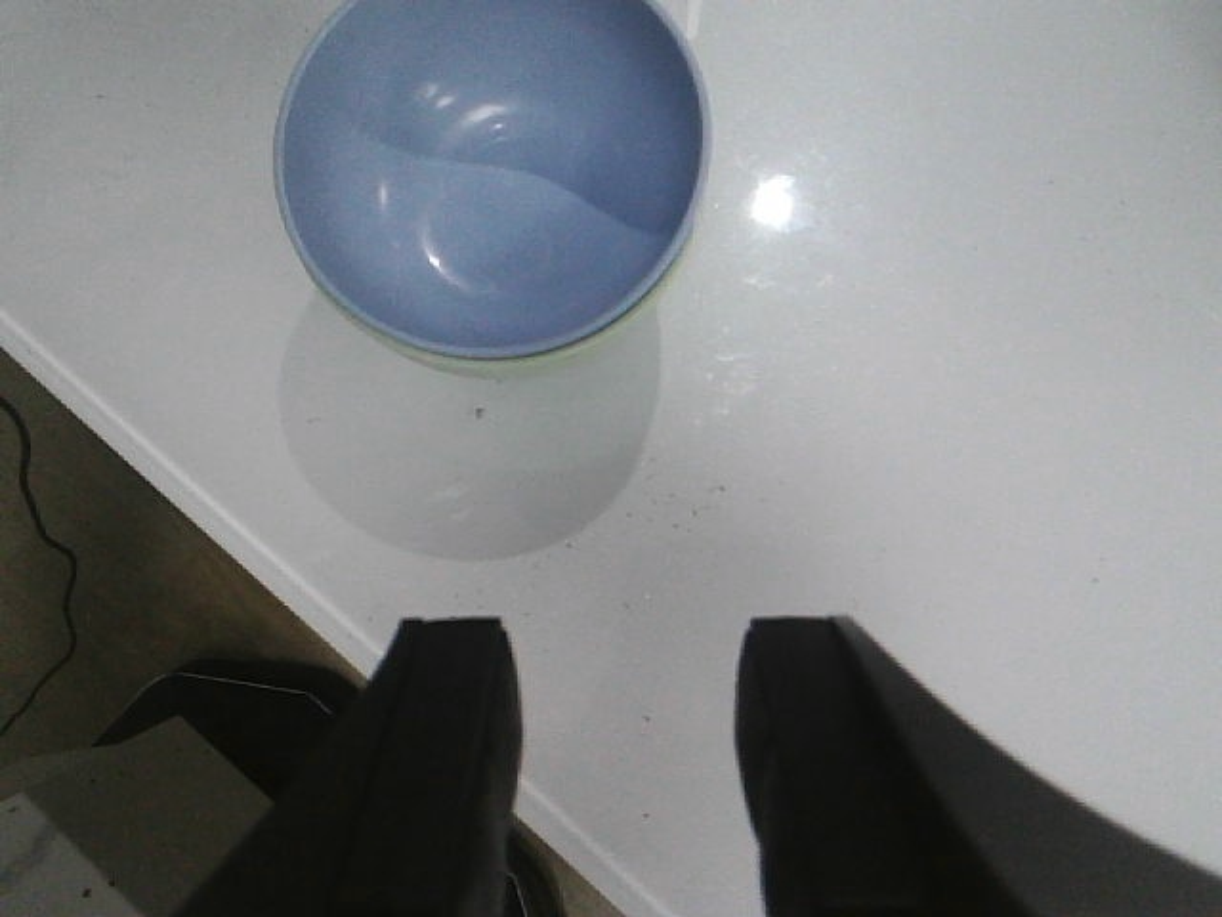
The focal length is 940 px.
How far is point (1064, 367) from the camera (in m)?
0.344
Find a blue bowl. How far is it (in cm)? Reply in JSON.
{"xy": [489, 161], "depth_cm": 35.3}
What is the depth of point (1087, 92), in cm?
38.0
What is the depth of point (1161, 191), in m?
0.365
